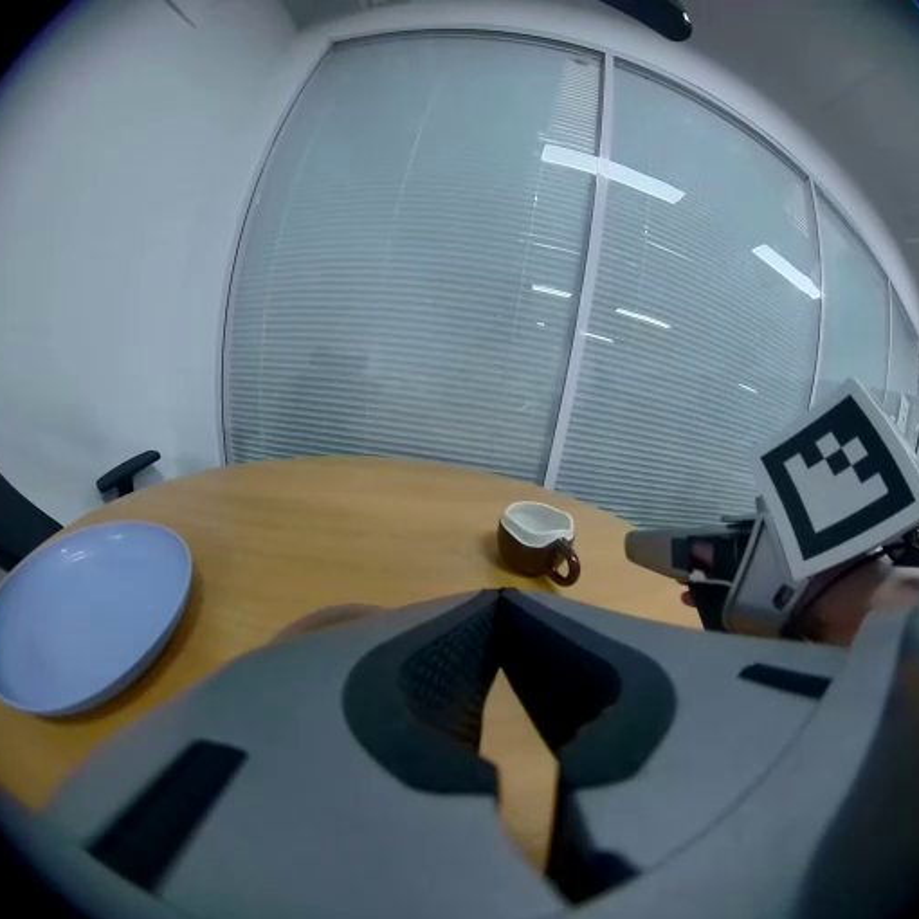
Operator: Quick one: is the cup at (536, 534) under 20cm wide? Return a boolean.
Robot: true
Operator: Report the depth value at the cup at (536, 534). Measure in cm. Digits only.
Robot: 30.5
